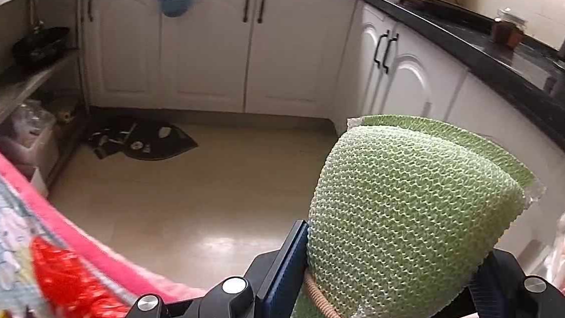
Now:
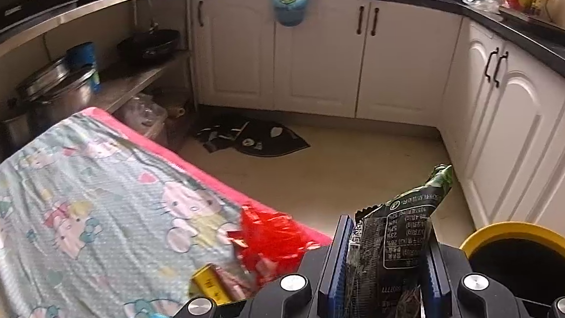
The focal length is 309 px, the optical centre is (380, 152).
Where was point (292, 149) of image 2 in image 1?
[180, 150]
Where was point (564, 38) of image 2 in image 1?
[465, 18]
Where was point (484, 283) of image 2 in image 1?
on the gripper
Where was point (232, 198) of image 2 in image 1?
[52, 225]
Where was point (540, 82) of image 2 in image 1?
[432, 66]
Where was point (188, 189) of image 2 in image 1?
[18, 215]
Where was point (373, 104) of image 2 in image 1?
[263, 97]
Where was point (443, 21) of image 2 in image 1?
[334, 5]
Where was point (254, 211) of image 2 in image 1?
[41, 247]
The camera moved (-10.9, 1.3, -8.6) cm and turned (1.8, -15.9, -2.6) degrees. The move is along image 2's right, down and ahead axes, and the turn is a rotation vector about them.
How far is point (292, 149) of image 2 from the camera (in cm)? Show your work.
Same point in image 1: (180, 150)
Lens distortion: too large to triangulate
Estimated depth ≈ 141.2 cm
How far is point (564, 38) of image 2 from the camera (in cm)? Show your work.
Same point in image 1: (465, 18)
Lens distortion: too large to triangulate
Estimated depth ≈ 83.4 cm
